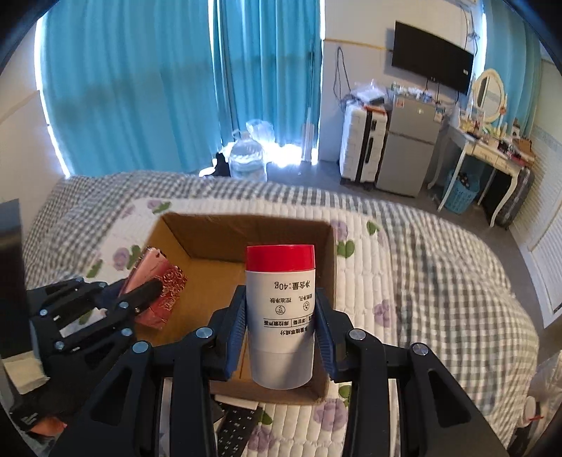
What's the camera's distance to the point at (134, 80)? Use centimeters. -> 76.5 centimetres
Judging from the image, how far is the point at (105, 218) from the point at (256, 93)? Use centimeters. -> 184.9 centimetres
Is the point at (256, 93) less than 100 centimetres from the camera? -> No
